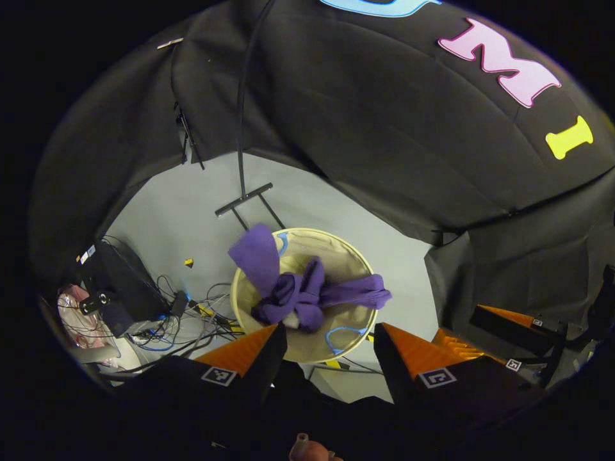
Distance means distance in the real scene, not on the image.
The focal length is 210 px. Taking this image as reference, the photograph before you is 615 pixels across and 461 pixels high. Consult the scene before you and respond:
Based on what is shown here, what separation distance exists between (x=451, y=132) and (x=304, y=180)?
2.355 feet

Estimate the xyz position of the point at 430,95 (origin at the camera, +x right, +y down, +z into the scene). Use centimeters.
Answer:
(33.0, -44.5, 38.2)

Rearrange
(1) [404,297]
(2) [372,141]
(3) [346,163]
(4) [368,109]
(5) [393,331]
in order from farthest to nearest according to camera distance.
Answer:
(1) [404,297]
(3) [346,163]
(2) [372,141]
(4) [368,109]
(5) [393,331]

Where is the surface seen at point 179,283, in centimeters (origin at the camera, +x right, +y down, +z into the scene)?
(-53.7, 24.1, 70.0)

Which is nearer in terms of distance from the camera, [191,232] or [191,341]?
[191,341]

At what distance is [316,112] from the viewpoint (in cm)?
60.4

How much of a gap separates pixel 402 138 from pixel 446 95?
0.796 ft

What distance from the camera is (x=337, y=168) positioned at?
83.1 centimetres

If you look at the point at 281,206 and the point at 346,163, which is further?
the point at 281,206

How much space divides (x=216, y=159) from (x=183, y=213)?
368mm

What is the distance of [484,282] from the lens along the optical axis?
65.7cm

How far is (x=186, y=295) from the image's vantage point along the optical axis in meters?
0.68

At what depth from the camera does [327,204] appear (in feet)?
3.27

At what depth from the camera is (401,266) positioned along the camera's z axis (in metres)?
0.99

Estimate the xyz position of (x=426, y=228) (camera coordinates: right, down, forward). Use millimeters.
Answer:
(645, -13, 985)

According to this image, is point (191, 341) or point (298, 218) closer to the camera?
point (191, 341)

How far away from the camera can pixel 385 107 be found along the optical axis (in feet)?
1.63

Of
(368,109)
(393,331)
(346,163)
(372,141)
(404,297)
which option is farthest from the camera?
(404,297)

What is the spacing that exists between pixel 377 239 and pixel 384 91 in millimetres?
781

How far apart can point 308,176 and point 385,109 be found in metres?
0.58

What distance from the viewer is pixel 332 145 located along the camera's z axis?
0.72 metres

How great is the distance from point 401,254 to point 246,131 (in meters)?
1.02

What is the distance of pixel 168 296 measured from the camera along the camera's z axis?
65.5 centimetres
